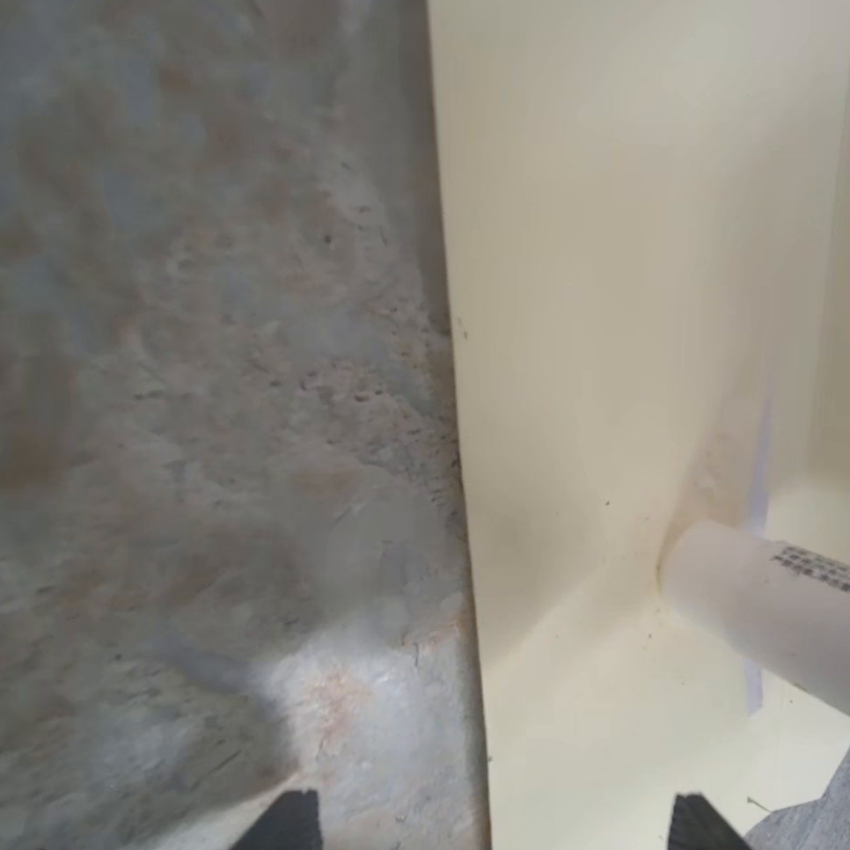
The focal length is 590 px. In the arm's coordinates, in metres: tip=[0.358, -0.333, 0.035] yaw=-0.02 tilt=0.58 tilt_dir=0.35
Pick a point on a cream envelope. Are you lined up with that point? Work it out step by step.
Cream envelope: pixel (633, 239)
Going straight down, the gripper lands at: (421, 727)
Offset right in the picture ≈ 0.042 m
Offset up in the picture ≈ 0.085 m
Picture right, in the arm's axes = (cos(yaw), sin(yaw)) = (cos(-0.02), sin(-0.02)) = (1.000, -0.020)
Picture up, in the arm's axes = (-sin(yaw), cos(yaw)) = (0.020, 1.000)
Move = offset right × picture right + offset up × picture up = 0.042 × (1.000, -0.020) + 0.085 × (0.020, 1.000) = (0.044, 0.084) m
Target = tip + move = (0.358, -0.333) + (0.044, 0.084) = (0.402, -0.249) m
Distance to move = √(0.044² + 0.084²) = 0.095 m
Lined up (within 0.02 m)? 0.095 ≥ 0.02, so no
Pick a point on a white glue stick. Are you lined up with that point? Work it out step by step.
White glue stick: pixel (824, 625)
Going straight down, the gripper lands at: (421, 727)
Offset right in the picture ≈ 0.063 m
Offset up in the picture ≈ 0.021 m
Picture right, in the arm's axes = (cos(yaw), sin(yaw)) = (cos(-0.02), sin(-0.02)) = (1.000, -0.020)
Picture up, in the arm's axes = (-sin(yaw), cos(yaw)) = (0.020, 1.000)
Move = offset right × picture right + offset up × picture up = 0.063 × (1.000, -0.020) + 0.021 × (0.020, 1.000) = (0.063, 0.020) m
Target = tip + move = (0.358, -0.333) + (0.063, 0.020) = (0.421, -0.313) m
Distance to move = √(0.063² + 0.020²) = 0.066 m
Lined up (within 0.02 m)? 0.066 ≥ 0.02, so no
